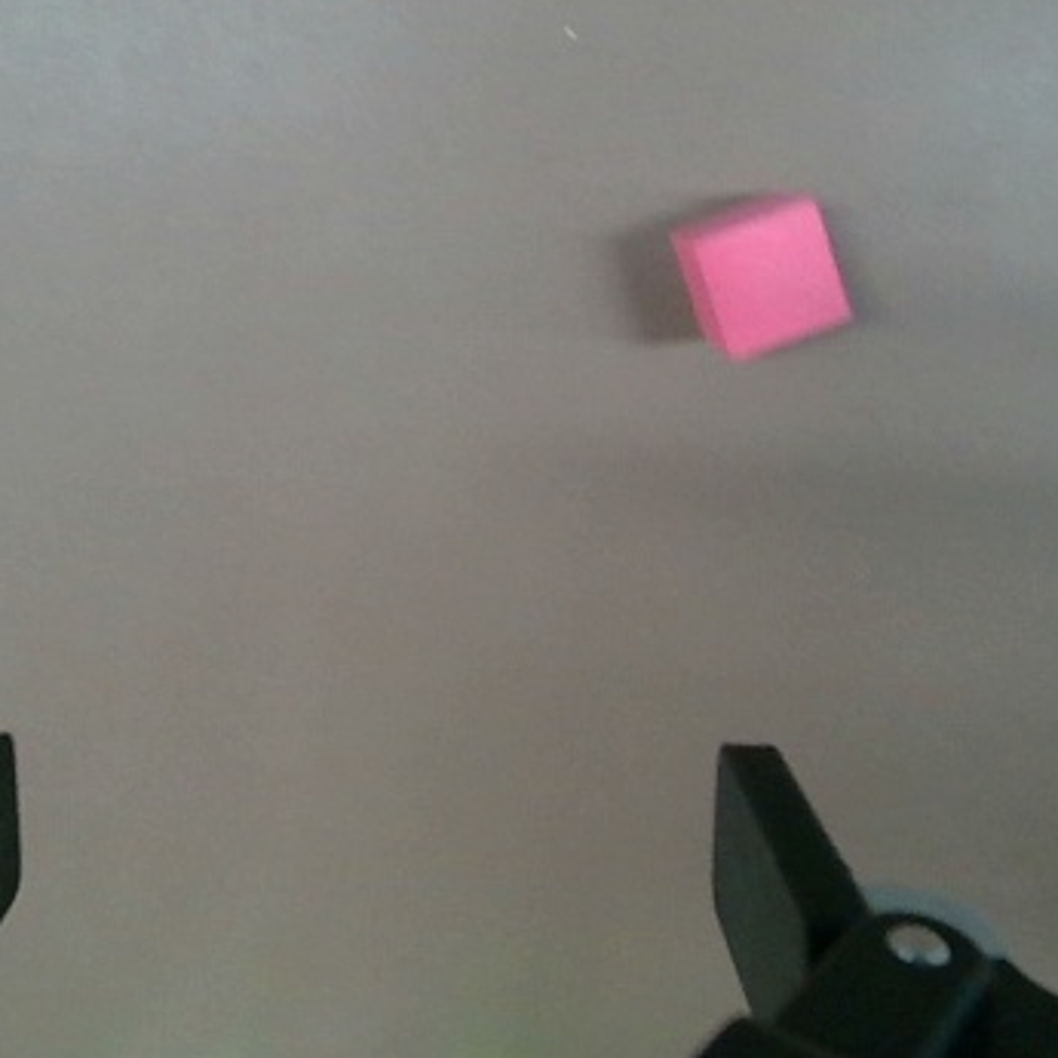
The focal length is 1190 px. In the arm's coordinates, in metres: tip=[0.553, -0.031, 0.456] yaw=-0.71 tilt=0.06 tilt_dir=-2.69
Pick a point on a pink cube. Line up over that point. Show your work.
Pink cube: pixel (762, 274)
Where the gripper would land: (445, 352)
Gap right in the image ≈ 0.148 m
Gap up in the image ≈ 0.043 m
Image right, in the arm's axes = (cos(yaw), sin(yaw)) = (cos(-0.71), sin(-0.71)) = (0.758, -0.652)
Image up, in the arm's axes = (-sin(yaw), cos(yaw)) = (0.652, 0.758)
Move = gap right × image right + gap up × image up = 0.148 × (0.758, -0.652) + 0.043 × (0.652, 0.758) = (0.140, -0.064) m
New position = tip + move = (0.553, -0.031) + (0.140, -0.064) = (0.693, -0.095) m
Length of the move = √(0.140² + (-0.064)²) = 0.154 m
Lined up already (within 0.02 m)? 0.154 ≥ 0.02, so no
